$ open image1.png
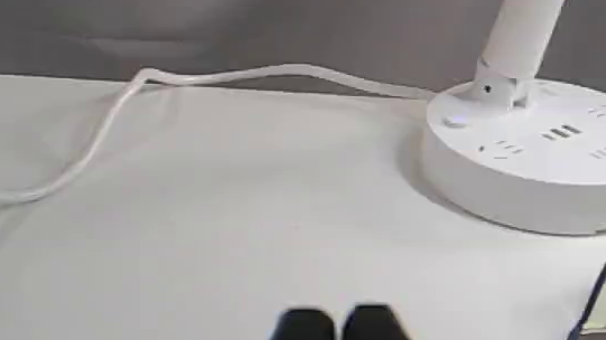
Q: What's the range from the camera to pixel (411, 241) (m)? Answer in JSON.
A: {"answer_m": 0.538}
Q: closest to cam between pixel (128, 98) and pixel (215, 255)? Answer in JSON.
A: {"answer": "pixel (215, 255)"}
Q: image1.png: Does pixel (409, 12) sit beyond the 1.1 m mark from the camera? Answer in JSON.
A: {"answer": true}
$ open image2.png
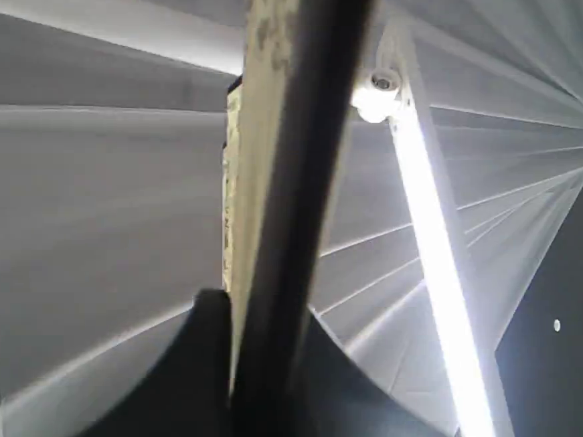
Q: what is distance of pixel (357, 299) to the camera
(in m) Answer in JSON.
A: {"answer_m": 1.512}
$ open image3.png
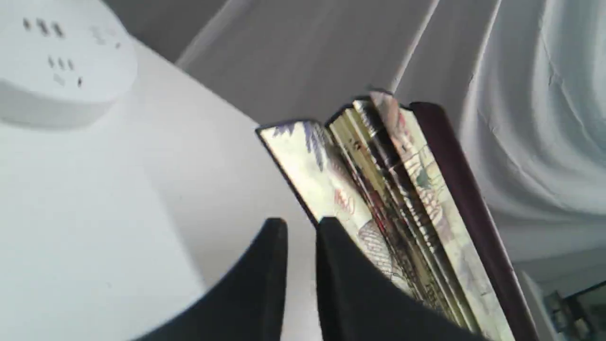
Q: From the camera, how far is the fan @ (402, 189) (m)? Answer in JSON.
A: {"answer_m": 0.270}
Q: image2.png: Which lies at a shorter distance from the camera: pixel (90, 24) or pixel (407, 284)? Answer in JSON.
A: {"answer": "pixel (90, 24)"}
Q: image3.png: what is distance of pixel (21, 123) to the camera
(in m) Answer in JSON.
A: {"answer_m": 0.257}
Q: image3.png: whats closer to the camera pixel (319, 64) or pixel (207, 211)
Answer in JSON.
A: {"answer": "pixel (207, 211)"}
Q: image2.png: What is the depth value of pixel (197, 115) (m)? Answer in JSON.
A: {"answer_m": 1.263}
